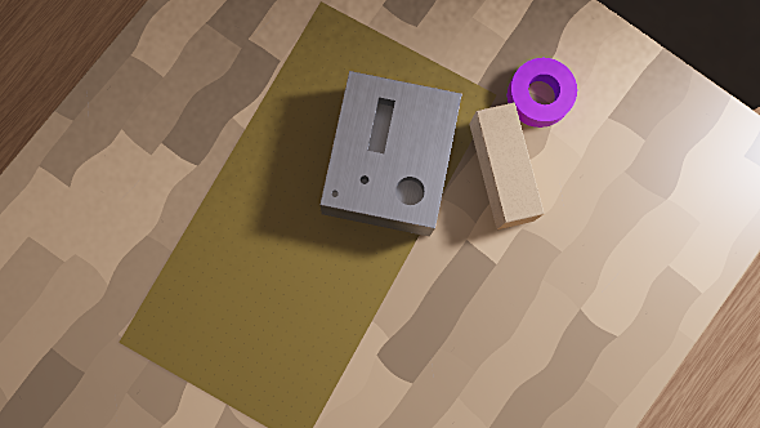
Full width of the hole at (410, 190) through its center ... 3 cm
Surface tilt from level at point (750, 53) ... 90°
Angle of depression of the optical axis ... 78°
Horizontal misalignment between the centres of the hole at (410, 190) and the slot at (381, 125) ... 7 cm
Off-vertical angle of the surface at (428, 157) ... 90°
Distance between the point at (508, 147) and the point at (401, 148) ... 10 cm
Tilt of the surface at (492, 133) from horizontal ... 0°
